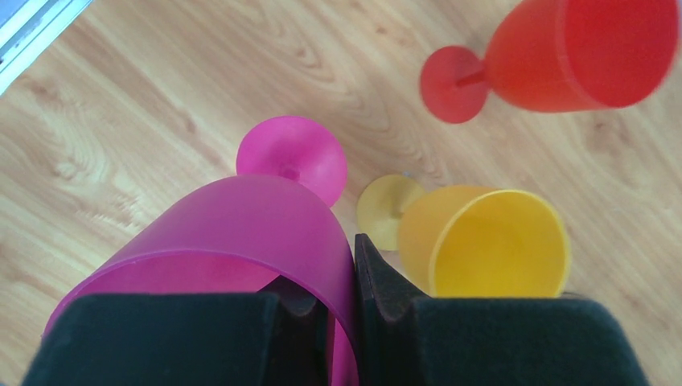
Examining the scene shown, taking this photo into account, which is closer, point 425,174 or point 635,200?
point 425,174

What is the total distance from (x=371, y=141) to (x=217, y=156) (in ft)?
0.46

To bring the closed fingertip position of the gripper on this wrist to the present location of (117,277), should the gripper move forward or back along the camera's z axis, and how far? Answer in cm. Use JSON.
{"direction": "back", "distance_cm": 5.0}

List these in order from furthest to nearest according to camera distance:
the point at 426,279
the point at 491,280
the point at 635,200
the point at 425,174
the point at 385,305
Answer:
the point at 635,200 → the point at 425,174 → the point at 491,280 → the point at 426,279 → the point at 385,305

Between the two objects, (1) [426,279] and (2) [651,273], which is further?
(2) [651,273]

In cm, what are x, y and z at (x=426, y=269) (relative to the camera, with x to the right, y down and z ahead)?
(4.0, 3.7, 17.4)

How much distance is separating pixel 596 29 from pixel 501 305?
0.26 m

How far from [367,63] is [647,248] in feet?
1.33

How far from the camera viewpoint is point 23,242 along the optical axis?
0.27 m

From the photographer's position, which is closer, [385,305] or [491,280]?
[385,305]

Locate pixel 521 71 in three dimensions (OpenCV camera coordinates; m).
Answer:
(0.104, -0.075, 0.206)

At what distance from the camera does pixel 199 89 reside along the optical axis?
0.949 feet

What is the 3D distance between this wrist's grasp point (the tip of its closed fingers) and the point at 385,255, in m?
0.20

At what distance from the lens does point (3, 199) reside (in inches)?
10.48

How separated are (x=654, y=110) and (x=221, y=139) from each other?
0.48 meters

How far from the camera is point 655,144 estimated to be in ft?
1.32

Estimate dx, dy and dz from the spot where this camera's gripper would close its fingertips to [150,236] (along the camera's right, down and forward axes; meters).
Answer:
(-0.049, -0.008, -0.063)

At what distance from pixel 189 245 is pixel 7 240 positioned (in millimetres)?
300

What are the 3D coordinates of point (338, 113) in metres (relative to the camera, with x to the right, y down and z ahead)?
(-0.008, -0.076, 0.317)

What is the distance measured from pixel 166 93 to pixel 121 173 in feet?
0.25

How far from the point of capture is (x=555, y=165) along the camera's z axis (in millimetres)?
375

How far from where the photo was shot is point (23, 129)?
0.27m

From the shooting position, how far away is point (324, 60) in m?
0.31

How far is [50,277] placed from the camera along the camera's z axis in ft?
0.92

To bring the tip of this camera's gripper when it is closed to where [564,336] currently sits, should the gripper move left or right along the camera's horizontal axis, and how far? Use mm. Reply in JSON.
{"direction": "right", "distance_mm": 21}

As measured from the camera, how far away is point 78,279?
11.18 inches

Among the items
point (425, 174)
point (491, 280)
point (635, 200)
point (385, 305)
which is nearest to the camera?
point (385, 305)
